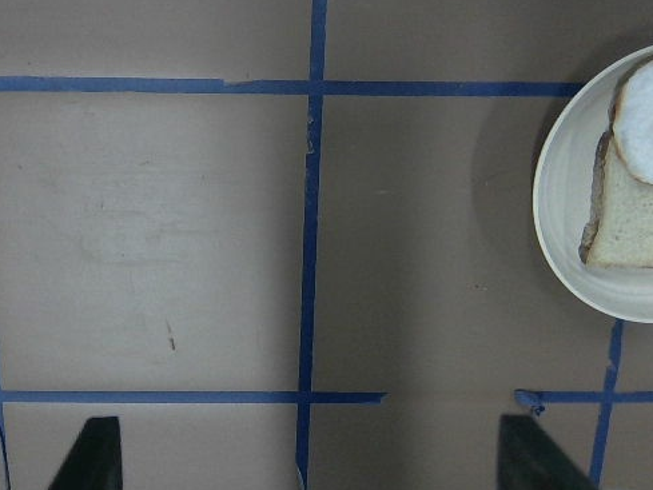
Question: Tell me: which way should the gripper move sideways to avoid the bread slice @ (633, 227), left or right?
Answer: Left

Question: Would 450 mm of travel straight ahead put the fingertips further forward than the bread slice @ (633, 227)?
Answer: Yes

Question: Left or right in the image: which way should the plate @ (633, 294) be moved to line up with the gripper?
Answer: Left

Question: Which vertical direction, in this photo, should the gripper move to close the distance between itself and the bread slice @ (633, 227)?
Answer: Up

